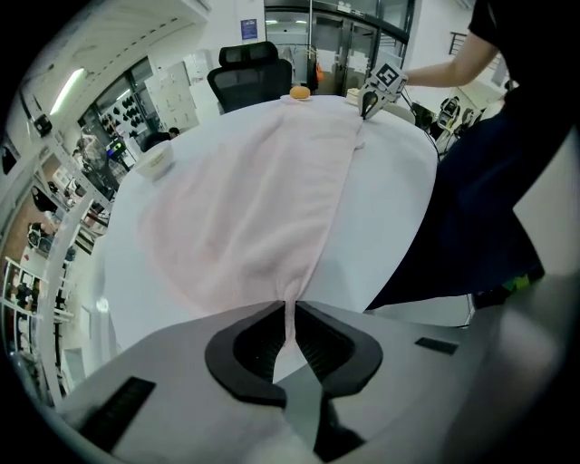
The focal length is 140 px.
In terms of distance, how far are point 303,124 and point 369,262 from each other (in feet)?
1.141

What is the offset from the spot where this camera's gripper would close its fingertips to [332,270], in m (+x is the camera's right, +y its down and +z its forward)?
(0.032, -0.017, 0.014)

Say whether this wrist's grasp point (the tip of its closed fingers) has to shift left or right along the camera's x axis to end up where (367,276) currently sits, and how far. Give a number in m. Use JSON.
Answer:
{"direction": "right", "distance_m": 0.068}

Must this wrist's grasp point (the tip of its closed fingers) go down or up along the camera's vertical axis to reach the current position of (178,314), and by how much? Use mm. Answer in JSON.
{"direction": "down", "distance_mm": 29}

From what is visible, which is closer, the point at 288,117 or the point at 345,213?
the point at 345,213

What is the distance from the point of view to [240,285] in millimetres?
116

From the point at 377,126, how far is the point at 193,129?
619 millimetres

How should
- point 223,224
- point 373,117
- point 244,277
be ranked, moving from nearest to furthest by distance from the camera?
point 244,277
point 223,224
point 373,117

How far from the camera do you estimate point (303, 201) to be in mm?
159

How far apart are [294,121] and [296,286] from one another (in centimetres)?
38.9

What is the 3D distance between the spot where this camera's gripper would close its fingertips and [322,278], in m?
0.027

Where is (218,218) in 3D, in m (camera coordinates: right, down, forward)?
(-0.086, -0.017, 0.154)

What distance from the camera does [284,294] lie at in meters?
0.118

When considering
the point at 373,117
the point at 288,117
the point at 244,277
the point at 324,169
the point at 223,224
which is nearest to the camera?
the point at 244,277

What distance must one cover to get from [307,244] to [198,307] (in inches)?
4.93

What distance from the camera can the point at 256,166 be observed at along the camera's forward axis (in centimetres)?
20.2

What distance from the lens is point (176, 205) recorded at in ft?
0.564

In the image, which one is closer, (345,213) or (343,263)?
(343,263)

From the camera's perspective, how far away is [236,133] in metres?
0.280

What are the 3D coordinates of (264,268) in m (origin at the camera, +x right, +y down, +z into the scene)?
(-0.025, 0.036, 0.131)

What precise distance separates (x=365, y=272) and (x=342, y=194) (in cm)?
10.2

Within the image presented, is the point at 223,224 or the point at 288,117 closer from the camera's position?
the point at 223,224

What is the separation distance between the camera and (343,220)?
0.151m

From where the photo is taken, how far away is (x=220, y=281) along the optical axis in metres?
0.116

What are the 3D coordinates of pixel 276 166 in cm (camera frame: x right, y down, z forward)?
(-1.9, -10.0, 19.4)

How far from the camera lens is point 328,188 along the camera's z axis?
0.559 ft

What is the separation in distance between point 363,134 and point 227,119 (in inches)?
16.72
